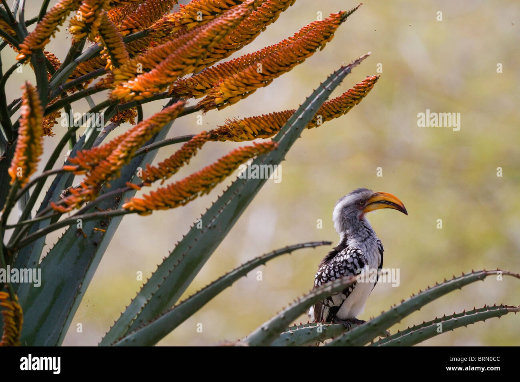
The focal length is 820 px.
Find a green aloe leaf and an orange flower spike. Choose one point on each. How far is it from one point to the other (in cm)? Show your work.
Green aloe leaf: pixel (214, 223), depth: about 117.6 cm
Orange flower spike: pixel (244, 62), depth: about 126.8 cm
Offset across the image: about 25.0 cm
Depth offset = 126.8 - 117.6 = 9.2 cm
Total distance = sqrt(offset across the image^2 + depth offset^2) = sqrt(25.0^2 + 9.2^2) = 26.6 cm
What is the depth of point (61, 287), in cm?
123.5
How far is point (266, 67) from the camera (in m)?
1.210
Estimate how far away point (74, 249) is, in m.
1.257
